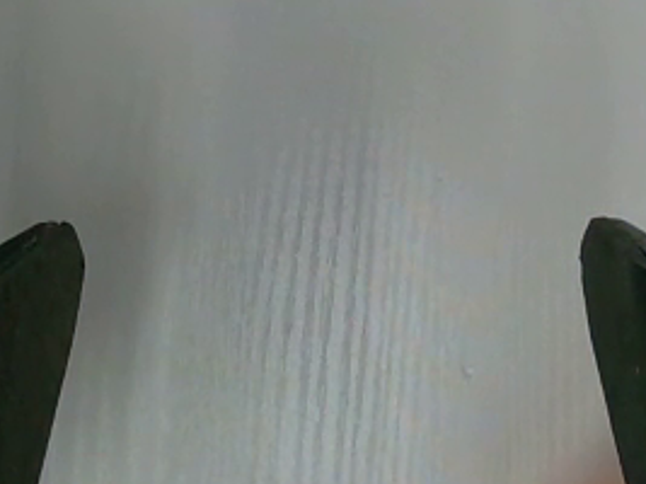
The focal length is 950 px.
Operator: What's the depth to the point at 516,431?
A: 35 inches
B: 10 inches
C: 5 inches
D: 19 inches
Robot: B
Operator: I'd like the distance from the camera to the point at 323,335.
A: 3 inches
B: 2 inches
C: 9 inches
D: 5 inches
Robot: C
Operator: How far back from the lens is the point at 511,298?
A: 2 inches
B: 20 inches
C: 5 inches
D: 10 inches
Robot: D
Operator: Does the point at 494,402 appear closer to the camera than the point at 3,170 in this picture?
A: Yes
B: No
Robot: B
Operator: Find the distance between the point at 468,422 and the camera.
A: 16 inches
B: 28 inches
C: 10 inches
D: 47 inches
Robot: C
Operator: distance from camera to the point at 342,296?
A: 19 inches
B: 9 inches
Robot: B
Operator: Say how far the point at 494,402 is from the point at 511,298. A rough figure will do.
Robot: 1 inch
